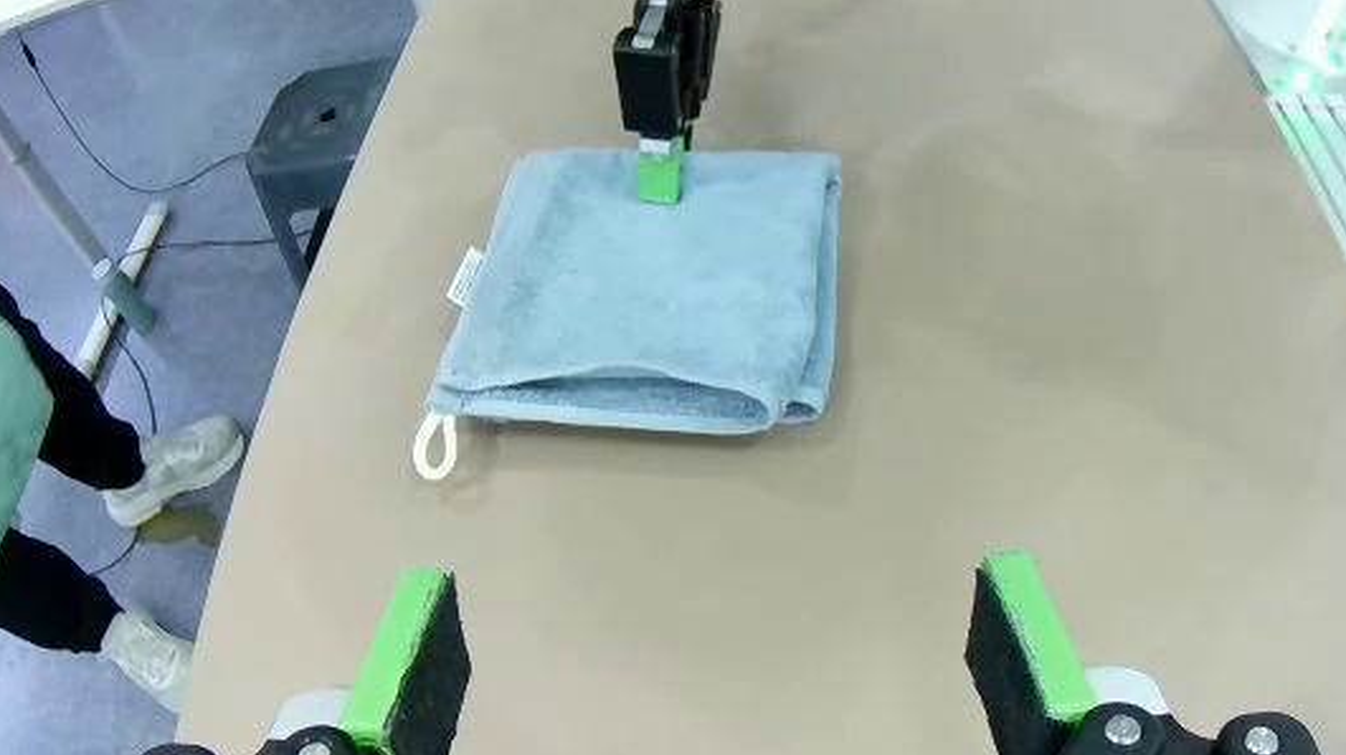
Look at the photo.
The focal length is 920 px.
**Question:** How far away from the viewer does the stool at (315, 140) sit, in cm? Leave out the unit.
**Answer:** 134.6

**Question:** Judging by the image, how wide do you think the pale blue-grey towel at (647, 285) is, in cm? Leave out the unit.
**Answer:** 18.7

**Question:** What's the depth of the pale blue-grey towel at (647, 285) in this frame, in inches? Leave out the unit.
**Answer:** 18.0

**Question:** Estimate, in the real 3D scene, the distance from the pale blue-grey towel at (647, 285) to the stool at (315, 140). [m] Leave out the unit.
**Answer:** 1.111

